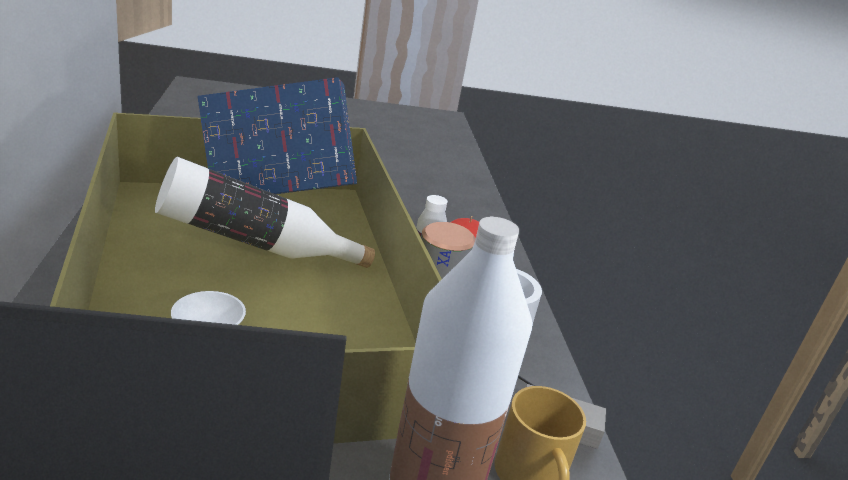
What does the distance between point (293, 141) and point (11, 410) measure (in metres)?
0.56

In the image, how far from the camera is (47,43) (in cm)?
118.6

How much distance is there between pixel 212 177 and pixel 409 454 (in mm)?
463

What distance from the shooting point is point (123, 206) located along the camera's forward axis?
1.05 m

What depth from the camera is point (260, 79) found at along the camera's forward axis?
184.41 inches

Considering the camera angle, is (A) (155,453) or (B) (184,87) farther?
(B) (184,87)

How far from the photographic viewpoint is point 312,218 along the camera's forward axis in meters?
0.93

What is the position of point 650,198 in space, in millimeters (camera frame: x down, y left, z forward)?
(-239, -1307, 3960)

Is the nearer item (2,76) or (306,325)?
(306,325)

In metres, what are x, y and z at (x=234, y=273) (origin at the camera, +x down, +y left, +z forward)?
(0.046, 0.261, 0.945)

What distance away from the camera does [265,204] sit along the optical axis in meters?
0.90

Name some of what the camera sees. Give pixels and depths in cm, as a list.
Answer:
- bowl (209,308): 85.6 cm

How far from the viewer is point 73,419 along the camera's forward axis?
51.1 centimetres

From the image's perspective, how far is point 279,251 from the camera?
92.7 centimetres

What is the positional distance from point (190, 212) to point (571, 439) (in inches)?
20.73

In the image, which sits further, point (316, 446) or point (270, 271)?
point (270, 271)

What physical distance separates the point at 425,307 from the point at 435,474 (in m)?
0.15

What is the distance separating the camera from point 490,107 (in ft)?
16.37
